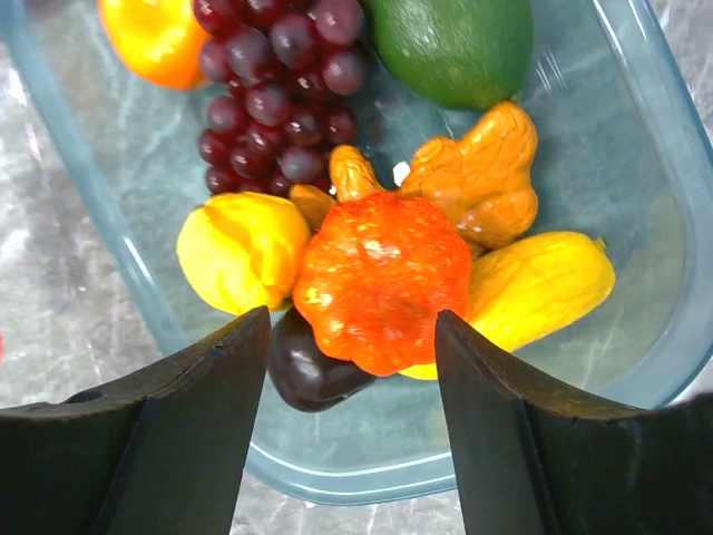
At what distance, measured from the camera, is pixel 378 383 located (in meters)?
0.282

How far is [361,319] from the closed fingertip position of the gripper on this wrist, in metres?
0.034

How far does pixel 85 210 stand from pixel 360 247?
0.265m

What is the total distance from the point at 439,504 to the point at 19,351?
38.1 centimetres

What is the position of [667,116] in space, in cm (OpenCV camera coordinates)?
(14.7, -7.2, 21.0)

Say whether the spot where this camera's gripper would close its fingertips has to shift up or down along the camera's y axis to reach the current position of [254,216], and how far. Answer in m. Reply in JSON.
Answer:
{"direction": "up", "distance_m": 0.041}

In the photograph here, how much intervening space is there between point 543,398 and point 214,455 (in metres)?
0.070

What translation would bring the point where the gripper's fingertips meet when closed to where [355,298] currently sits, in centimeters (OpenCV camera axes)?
(0.1, -0.5, 3.4)

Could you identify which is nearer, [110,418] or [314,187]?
[110,418]

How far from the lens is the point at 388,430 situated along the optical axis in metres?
0.285

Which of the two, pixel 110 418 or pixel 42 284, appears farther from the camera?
pixel 42 284

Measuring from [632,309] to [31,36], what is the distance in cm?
44.5

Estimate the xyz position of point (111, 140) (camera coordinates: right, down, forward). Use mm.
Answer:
(-185, -91, 316)

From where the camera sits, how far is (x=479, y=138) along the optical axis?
0.201 metres

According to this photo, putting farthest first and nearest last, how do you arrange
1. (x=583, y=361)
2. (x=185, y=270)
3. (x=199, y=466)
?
(x=583, y=361)
(x=185, y=270)
(x=199, y=466)

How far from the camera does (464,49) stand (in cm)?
18.1

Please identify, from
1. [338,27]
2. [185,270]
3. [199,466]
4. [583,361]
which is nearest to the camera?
[199,466]

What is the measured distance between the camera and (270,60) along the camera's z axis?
191 millimetres

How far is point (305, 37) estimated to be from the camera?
18.6 cm

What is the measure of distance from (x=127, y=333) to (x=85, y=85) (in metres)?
0.188

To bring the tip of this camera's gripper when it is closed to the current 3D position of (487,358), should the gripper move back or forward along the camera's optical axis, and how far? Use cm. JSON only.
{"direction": "back", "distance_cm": 5.1}

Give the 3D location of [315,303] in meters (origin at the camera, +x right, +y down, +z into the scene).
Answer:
(-0.021, 0.017, 0.191)

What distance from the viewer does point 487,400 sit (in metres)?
0.082

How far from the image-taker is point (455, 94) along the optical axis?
0.194m

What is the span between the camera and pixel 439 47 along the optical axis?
0.182m

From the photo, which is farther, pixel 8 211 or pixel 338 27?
pixel 8 211

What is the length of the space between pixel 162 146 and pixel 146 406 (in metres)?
0.277
